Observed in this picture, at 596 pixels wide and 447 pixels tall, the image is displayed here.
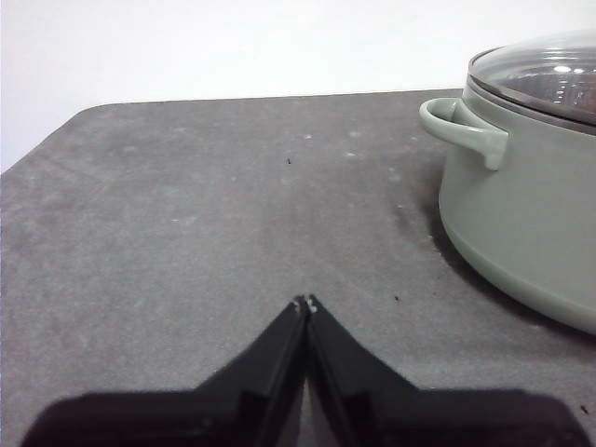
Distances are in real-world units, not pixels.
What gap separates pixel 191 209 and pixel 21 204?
181 mm

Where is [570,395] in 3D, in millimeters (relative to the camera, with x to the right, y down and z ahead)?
(147, 95, 235)

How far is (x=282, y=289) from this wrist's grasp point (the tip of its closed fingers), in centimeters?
18.4

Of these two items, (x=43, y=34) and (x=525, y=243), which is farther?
(x=43, y=34)

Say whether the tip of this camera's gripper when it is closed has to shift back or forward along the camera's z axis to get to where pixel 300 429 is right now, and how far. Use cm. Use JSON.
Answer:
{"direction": "forward", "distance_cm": 8.4}

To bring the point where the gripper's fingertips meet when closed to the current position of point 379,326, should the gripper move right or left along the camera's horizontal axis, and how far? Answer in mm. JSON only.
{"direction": "right", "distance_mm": 50}

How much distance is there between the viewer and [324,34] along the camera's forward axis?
0.707m

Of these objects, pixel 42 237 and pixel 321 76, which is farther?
pixel 321 76

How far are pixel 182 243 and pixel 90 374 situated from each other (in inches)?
5.40

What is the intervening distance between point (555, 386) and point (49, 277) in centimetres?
35.8

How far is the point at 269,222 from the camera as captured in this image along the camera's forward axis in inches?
15.59

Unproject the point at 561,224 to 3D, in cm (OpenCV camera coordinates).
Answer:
(14.1, 0.0, 23.4)

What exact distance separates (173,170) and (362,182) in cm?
22.2

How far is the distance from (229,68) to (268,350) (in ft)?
2.310

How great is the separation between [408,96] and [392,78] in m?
0.051

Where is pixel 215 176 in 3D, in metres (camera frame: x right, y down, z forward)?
(-0.102, -0.054, 0.482)

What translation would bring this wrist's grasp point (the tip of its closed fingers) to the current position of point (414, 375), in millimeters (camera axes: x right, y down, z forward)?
(64, 62, 116)

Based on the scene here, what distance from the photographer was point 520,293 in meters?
0.272

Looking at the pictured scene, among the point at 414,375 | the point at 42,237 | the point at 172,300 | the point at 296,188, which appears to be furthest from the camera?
the point at 296,188

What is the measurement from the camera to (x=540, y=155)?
9.12 inches

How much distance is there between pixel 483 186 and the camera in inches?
10.76

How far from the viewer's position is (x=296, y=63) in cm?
72.8

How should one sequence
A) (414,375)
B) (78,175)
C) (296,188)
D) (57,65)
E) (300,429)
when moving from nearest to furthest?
1. (300,429)
2. (414,375)
3. (296,188)
4. (78,175)
5. (57,65)

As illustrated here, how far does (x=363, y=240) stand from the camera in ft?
1.204

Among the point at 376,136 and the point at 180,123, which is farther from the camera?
the point at 180,123

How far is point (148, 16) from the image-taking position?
2.207ft

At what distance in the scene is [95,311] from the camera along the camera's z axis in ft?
0.984
